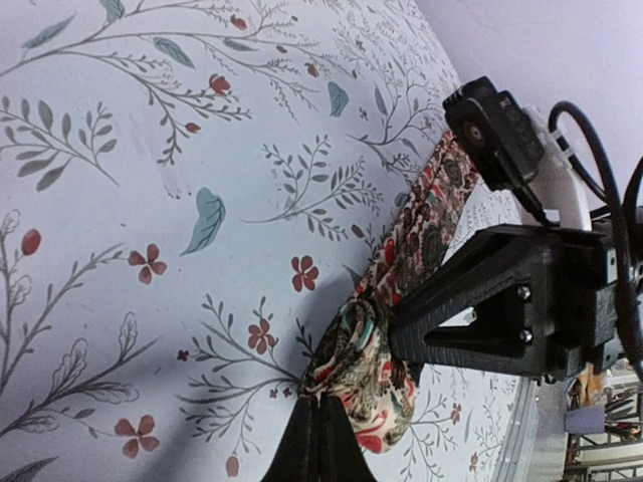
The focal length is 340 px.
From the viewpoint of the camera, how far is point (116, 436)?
76mm

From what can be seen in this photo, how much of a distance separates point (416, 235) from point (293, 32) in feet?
0.510

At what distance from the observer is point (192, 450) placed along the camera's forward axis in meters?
0.091

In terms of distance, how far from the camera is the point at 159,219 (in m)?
0.107

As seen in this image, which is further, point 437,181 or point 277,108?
point 437,181

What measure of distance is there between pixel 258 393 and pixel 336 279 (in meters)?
0.066

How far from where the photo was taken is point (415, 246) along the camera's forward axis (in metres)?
0.211

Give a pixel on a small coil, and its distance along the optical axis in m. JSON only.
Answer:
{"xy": [364, 363], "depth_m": 0.126}

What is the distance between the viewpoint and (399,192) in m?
0.229

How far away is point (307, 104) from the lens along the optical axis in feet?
0.602

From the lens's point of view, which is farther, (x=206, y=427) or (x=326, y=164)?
(x=326, y=164)

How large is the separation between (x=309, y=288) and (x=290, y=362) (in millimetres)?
33

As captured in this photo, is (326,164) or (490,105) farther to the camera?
(326,164)

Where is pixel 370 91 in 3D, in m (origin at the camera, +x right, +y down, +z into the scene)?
(0.040, -0.111, 0.246)

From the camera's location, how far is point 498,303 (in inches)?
6.03

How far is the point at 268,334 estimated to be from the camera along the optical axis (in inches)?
4.96

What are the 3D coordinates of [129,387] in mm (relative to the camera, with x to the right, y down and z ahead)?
(-56, 45, 84)
